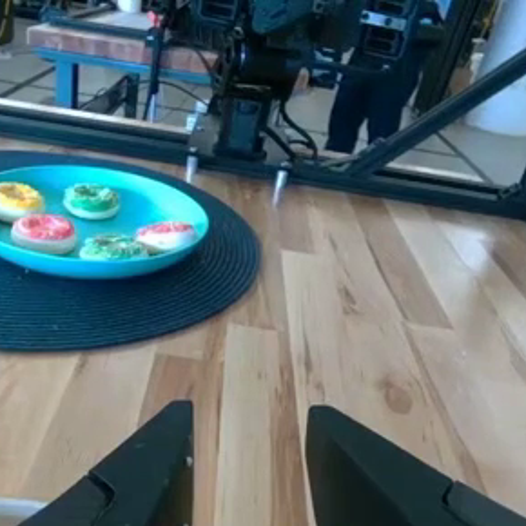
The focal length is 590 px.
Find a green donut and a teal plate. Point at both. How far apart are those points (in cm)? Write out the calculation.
Green donut: pixel (109, 245), depth ≈ 44.1 cm
Teal plate: pixel (155, 202), depth ≈ 54.7 cm
Gap across the image ≈ 6.1 cm
Depth gap = 54.7 − 44.1 = 10.6 cm
Distance = √(gap across the image² + depth gap²) = √(6.1² + 10.6²) = 12.2 cm
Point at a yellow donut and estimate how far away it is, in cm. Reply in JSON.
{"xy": [13, 200], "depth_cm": 49.6}
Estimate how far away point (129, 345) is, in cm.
37.8
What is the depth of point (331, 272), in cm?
51.4
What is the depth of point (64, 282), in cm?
43.0
